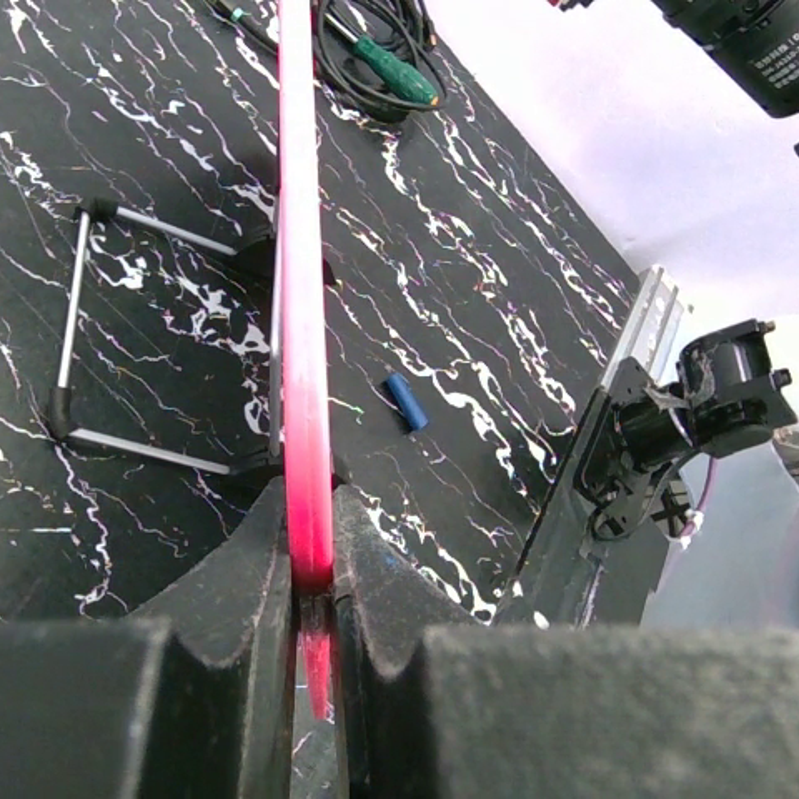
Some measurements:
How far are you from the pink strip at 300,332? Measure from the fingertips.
about 5.8 cm
